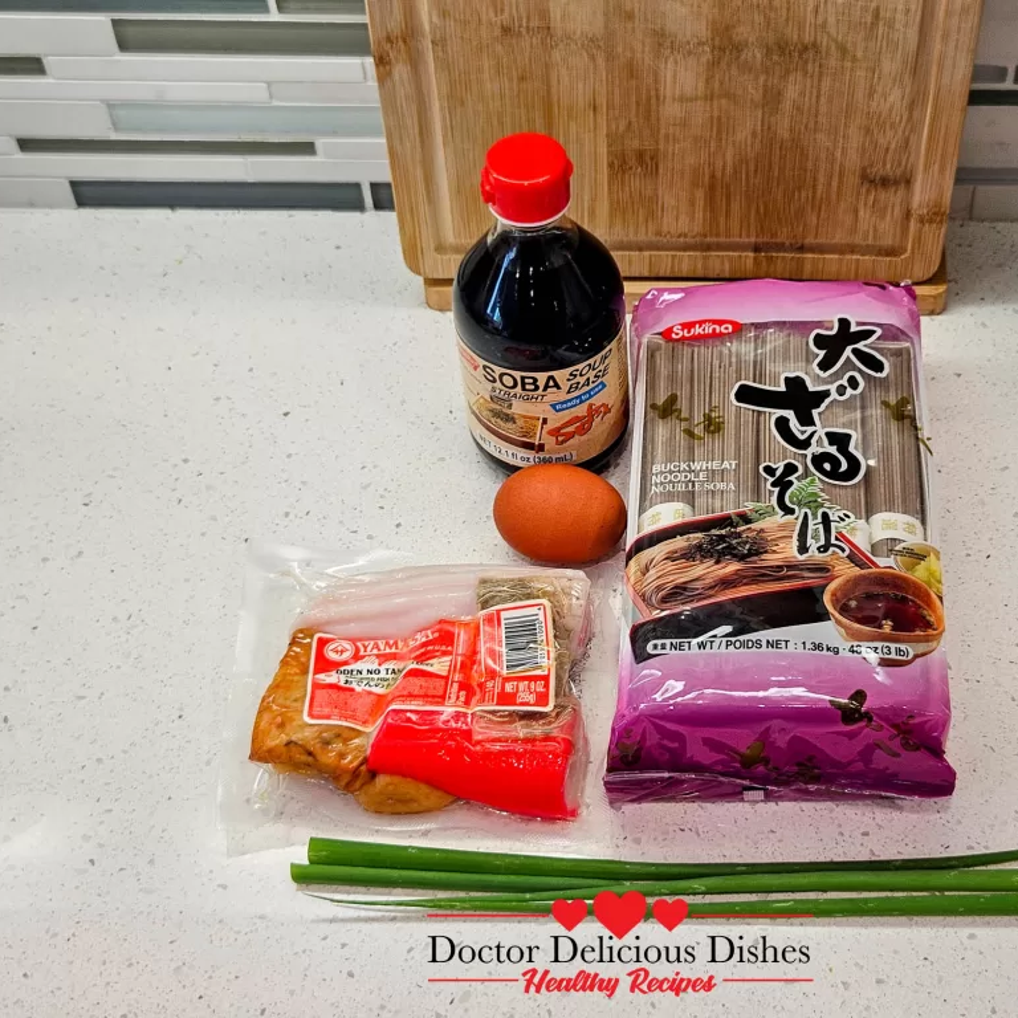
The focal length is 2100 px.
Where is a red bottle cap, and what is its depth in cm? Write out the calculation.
Pixel: (526, 179)
Opposite edges: (526, 134), (526, 226)
Size in pixels = 226 - 134 = 92 px
Actual size ~ 3.7 cm
Depth = focal length * actual size / size in pixels = 2100 * 3.7 / 92 = 84.5 cm
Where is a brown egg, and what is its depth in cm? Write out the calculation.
Pixel: (560, 514)
Opposite edges: (492, 505), (626, 524)
Size in pixels = sqrt((626 - 492)**2 + (524 - 505)**2) = 135 px
Actual size ~ 5.9 cm
Depth = focal length * actual size / size in pixels = 2100 * 5.9 / 135 = 91.8 cm
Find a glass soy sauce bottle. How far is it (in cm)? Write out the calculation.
Pixel: (541, 320)
Opposite edges: (521, 134), (554, 460)
Size in pixels = sqrt((554 - 521)**2 + (460 - 134)**2) = 328 px
Actual size ~ 14.1 cm
Depth = focal length * actual size / size in pixels = 2100 * 14.1 / 328 = 90.3 cm
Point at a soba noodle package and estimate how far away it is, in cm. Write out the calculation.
Pixel: (781, 553)
Opposite edges: (781, 284), (781, 797)
Size in pixels = 797 - 284 = 513 px
Actual size ~ 21.7 cm
Depth = focal length * actual size / size in pixels = 2100 * 21.7 / 513 = 88.8 cm
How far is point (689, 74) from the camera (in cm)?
94.5
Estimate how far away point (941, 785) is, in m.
0.863
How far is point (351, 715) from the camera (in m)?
0.873
